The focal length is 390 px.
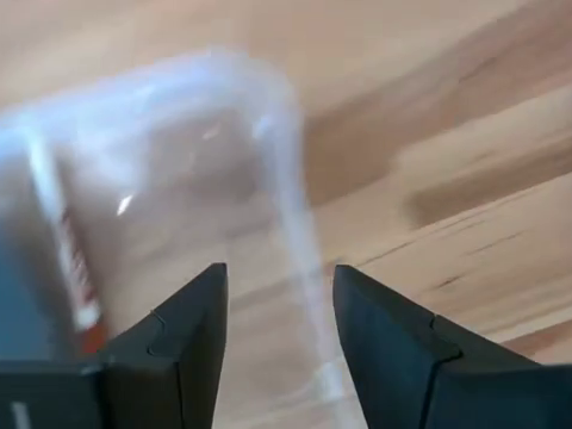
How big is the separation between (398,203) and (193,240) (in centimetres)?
10.8

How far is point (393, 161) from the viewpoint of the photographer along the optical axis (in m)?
0.200

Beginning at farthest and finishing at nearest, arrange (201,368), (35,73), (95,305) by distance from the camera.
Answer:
(95,305), (35,73), (201,368)

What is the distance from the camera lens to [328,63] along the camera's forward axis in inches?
7.20

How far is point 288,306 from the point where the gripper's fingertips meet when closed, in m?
0.110

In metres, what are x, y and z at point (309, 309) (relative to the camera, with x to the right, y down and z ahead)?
(0.013, 0.053, 0.217)

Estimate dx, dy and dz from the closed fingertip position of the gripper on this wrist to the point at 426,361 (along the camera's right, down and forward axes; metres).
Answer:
(0.022, 0.004, -0.046)

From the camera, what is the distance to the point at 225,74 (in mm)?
178

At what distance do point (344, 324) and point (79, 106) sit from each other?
0.513ft

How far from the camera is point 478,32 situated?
7.39 inches

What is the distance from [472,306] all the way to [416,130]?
109mm

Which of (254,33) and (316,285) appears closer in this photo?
(254,33)

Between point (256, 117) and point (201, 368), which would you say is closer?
point (201, 368)

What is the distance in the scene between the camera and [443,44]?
7.37 inches

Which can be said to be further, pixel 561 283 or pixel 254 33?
pixel 561 283

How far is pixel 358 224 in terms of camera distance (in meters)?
0.207

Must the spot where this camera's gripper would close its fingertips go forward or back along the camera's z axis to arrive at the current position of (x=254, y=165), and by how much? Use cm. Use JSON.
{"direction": "forward", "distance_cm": 8.1}

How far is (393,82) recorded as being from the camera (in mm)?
189

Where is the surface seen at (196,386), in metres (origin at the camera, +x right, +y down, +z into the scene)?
(-0.016, 0.031, 0.067)

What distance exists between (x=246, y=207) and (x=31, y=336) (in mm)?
133

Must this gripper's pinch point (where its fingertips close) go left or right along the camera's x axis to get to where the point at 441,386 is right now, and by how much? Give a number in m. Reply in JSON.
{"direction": "right", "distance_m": 0.023}

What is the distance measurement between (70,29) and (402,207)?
0.593 feet

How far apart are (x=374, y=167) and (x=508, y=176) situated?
0.071 meters

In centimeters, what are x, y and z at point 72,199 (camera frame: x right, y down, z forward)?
(-10.7, -0.7, 18.4)

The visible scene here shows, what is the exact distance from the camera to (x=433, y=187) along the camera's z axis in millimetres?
206

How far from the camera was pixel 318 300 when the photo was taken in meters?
0.217

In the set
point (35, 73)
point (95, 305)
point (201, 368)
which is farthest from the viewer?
point (95, 305)
